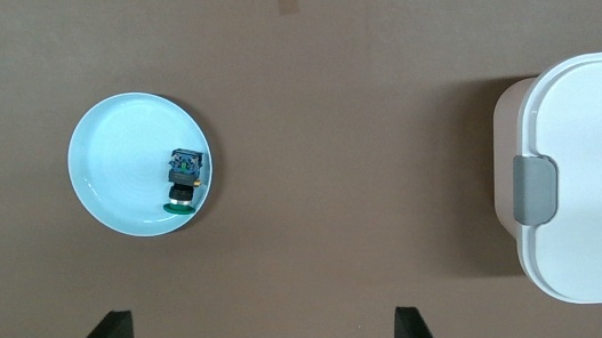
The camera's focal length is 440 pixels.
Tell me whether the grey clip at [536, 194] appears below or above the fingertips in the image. The grey clip at [536, 194] appears above the fingertips in the image.
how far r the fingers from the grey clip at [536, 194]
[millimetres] I estimate 344 mm.
